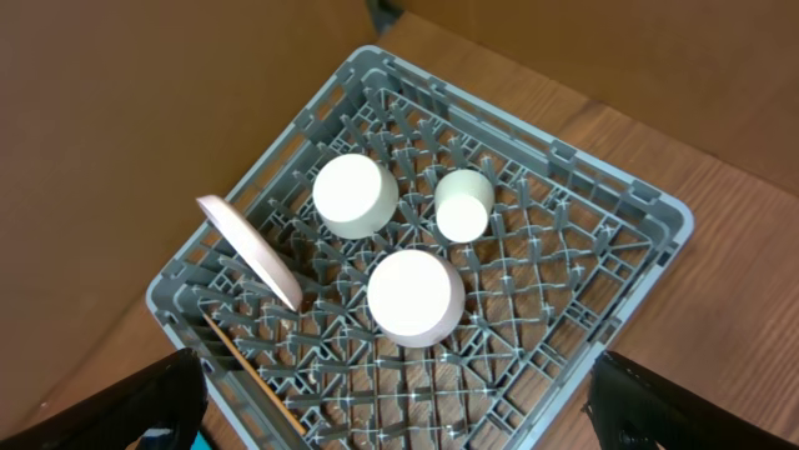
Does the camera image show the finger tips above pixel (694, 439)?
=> Yes.
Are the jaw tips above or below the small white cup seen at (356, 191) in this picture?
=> Below.
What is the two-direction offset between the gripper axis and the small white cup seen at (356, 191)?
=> 55 mm to the left, 111 mm down.
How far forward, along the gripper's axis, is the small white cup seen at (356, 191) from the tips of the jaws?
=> ~427 mm.
